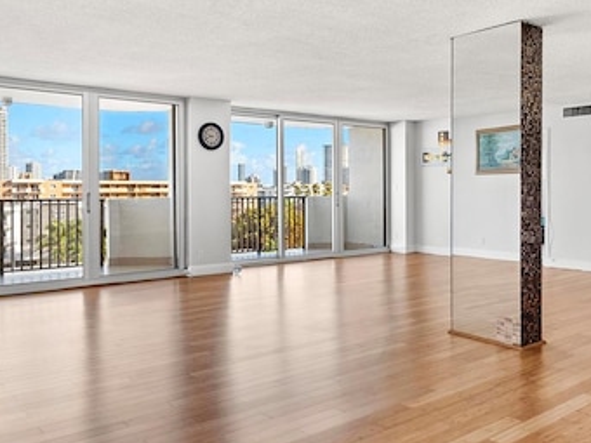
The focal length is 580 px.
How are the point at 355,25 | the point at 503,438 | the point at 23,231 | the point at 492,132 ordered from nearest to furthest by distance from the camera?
1. the point at 503,438
2. the point at 355,25
3. the point at 23,231
4. the point at 492,132

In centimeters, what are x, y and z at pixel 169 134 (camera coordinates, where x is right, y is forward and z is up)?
(-177, 826, 124)

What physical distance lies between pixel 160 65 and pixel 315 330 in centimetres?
315

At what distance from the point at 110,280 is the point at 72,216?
0.95m

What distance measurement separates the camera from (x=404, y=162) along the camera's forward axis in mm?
10713

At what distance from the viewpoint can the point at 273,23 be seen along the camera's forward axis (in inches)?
171

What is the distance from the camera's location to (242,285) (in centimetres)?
736

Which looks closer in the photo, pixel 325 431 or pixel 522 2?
pixel 325 431

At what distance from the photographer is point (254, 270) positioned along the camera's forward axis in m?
8.73

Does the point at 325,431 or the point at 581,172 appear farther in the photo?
the point at 581,172

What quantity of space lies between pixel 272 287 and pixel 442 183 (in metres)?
4.71

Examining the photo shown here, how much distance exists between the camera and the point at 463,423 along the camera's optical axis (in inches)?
114

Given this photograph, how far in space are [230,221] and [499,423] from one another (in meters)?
6.17

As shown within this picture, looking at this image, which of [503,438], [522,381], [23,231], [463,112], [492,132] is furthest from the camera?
[492,132]

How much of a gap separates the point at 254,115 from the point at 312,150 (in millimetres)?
1318

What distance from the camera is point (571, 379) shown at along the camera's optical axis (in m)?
3.53

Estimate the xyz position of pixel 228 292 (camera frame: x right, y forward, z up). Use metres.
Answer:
(-0.77, 6.87, -0.82)

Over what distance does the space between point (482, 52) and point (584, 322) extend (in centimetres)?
255

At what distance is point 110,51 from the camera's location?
5.35 meters

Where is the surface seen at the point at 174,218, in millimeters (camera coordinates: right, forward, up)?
(-1689, 8307, 60)

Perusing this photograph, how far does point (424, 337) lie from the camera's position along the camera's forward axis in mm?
4578

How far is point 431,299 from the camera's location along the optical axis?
615cm

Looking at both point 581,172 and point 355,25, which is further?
point 581,172
